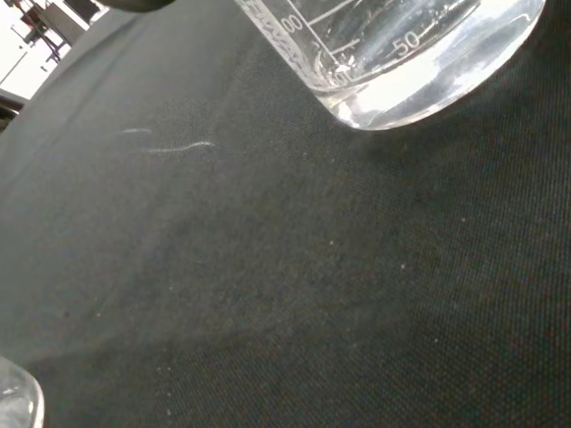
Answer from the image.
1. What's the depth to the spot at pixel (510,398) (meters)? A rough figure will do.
0.09
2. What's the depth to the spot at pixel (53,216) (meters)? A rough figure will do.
0.31
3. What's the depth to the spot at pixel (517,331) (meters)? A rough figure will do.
0.10
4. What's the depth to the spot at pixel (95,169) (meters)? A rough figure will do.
0.31
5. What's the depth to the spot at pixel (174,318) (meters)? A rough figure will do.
0.17
